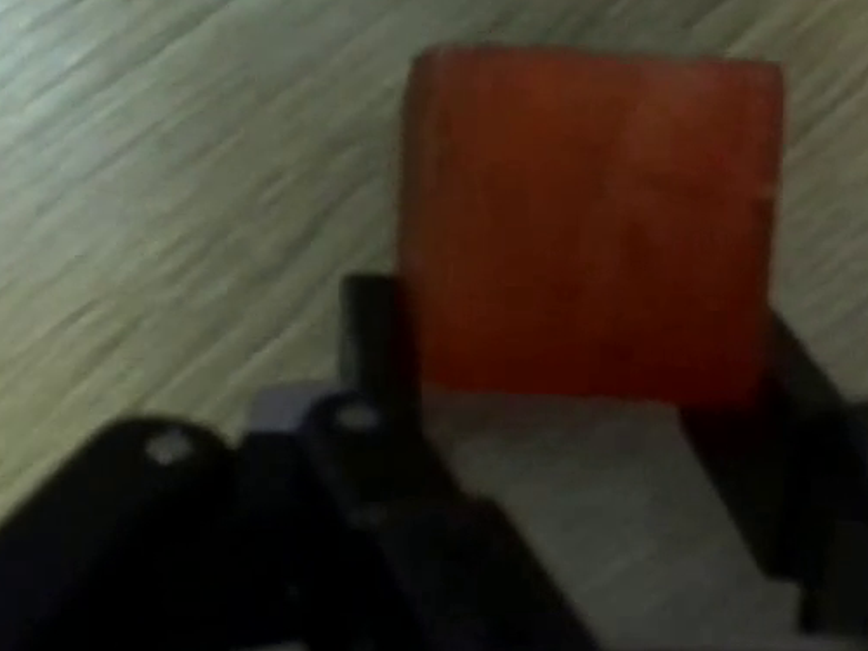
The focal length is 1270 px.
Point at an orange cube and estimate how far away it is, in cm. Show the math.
Pixel: (587, 183)
Edges: (577, 395), (598, 54)
Span in pixels = sqrt((598 - 577)^2 + (395 - 54)^2) = 342 px
True span ≈ 3.9 cm
Depth = focal length * true span / span in pixels = 1270 * 3.9 / 342 = 14.5 cm
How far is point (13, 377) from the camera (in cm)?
18.0
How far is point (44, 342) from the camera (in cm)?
18.0
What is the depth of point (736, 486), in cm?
15.0
